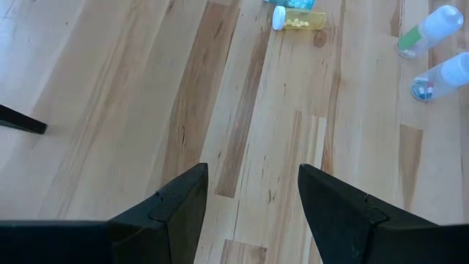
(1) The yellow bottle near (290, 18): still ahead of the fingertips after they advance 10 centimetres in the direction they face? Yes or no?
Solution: Yes.
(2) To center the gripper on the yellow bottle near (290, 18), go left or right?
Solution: Right.
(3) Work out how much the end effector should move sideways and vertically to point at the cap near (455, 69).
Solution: 22.3 centimetres right, 3.5 centimetres up.
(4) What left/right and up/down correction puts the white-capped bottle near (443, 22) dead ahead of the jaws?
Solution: 21.8 centimetres right, 8.2 centimetres up.
